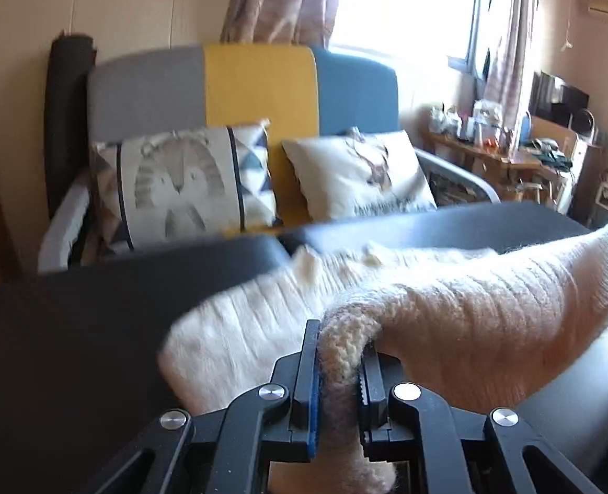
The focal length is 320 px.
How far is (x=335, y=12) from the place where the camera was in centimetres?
95.8

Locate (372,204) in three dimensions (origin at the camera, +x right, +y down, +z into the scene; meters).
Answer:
(0.210, -0.131, 0.966)

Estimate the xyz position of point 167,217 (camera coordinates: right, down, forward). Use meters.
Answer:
(-0.353, -0.074, 0.772)

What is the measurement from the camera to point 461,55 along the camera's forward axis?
5.185ft

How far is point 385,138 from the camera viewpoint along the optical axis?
3.556 feet

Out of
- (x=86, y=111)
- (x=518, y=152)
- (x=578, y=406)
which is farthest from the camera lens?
(x=518, y=152)

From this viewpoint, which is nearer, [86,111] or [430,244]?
[430,244]

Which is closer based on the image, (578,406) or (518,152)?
(578,406)

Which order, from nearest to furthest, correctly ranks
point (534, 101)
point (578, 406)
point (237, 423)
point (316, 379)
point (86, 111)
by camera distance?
1. point (237, 423)
2. point (316, 379)
3. point (578, 406)
4. point (86, 111)
5. point (534, 101)

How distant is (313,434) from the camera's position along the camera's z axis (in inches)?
2.69

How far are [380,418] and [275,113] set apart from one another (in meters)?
0.998

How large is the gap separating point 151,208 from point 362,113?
0.793 meters

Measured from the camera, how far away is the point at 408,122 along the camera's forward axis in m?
1.542

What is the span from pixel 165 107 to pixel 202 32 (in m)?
0.411

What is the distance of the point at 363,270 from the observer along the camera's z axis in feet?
1.343

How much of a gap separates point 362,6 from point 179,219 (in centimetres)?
129.7

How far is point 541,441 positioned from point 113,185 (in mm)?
892

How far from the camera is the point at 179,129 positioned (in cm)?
83.9

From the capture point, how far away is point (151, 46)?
2.935 ft

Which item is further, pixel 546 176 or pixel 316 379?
pixel 546 176

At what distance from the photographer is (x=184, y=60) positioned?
80.9cm

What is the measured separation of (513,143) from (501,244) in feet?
3.735

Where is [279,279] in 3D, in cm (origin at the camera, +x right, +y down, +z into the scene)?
(-2.9, 3.8, 38.0)
